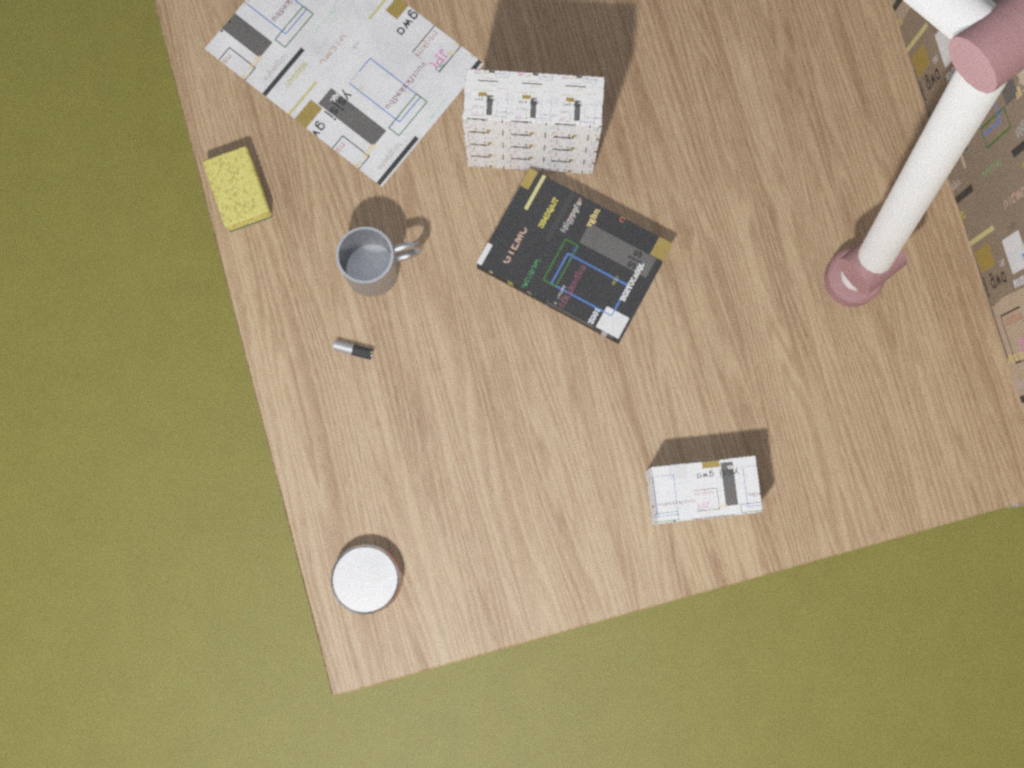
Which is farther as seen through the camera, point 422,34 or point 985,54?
point 422,34

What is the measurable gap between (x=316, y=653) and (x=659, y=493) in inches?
38.80

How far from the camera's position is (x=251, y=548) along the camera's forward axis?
248.2 centimetres

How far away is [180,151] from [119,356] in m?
0.389

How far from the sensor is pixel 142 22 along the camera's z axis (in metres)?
2.602

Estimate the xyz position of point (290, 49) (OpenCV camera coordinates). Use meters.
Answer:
(-0.288, -0.436, 1.843)

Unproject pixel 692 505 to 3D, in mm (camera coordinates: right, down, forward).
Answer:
(215, 145, 1688)

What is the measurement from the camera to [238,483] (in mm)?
2496

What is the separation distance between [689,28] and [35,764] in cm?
164.5

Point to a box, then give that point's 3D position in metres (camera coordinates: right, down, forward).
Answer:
(532,120), at (0.023, -0.302, 1.622)

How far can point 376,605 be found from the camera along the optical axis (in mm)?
1719

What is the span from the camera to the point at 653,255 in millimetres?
1776

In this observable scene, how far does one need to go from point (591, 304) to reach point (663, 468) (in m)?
0.229

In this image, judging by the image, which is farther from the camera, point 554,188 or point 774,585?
point 774,585

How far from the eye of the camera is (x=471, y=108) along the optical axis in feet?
5.327

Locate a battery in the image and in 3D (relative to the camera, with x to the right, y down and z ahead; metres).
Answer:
[353, 349], at (-0.199, -0.043, 1.779)

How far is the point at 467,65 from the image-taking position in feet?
6.034

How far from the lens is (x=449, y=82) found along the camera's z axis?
183.6cm

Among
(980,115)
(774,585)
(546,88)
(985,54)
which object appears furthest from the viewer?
(774,585)
